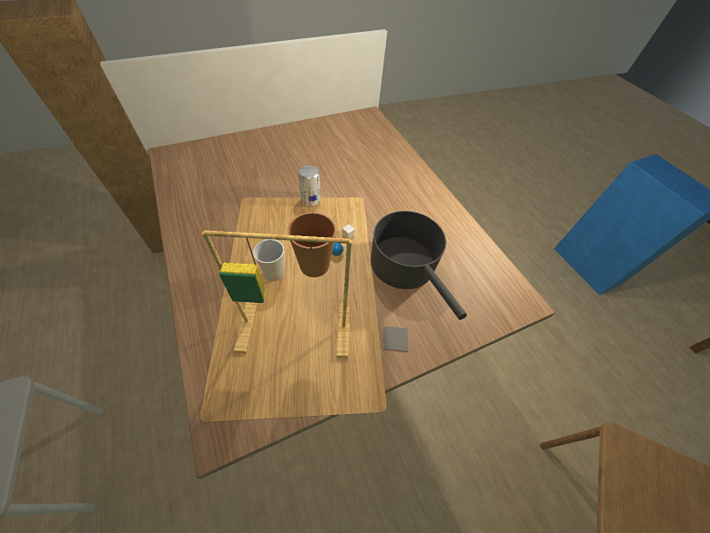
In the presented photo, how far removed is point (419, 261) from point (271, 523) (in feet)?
4.015

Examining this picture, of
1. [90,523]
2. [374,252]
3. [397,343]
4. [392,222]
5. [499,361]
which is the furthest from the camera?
[499,361]

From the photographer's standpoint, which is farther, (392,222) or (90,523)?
(90,523)

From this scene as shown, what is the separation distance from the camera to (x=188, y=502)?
1.346 m

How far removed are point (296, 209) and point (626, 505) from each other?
1.416m

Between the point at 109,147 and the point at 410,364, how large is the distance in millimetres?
1619

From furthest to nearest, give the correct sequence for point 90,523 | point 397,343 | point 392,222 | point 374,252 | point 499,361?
point 499,361 → point 90,523 → point 392,222 → point 374,252 → point 397,343

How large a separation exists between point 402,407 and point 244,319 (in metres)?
1.092

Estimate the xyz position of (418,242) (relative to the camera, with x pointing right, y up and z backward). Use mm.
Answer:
(200, 74, -1031)

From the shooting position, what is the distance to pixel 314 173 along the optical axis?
1014 mm

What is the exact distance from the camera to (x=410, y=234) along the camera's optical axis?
1.025m

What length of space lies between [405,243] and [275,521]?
4.058ft

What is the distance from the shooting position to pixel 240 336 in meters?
0.811

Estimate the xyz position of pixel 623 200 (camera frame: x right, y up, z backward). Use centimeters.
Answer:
(144.5, 35.6, -176.5)

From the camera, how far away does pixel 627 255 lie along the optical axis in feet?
6.017

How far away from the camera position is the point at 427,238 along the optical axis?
99.4 centimetres

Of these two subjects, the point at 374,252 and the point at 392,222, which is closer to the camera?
the point at 374,252

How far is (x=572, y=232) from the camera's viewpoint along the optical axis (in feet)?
6.866

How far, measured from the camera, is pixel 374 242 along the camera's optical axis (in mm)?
888

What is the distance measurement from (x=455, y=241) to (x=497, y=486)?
1156 mm

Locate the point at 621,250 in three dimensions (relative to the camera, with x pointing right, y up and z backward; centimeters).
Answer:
(150.7, 8.8, -185.3)

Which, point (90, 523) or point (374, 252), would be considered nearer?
point (374, 252)

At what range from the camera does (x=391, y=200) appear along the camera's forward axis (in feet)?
3.748
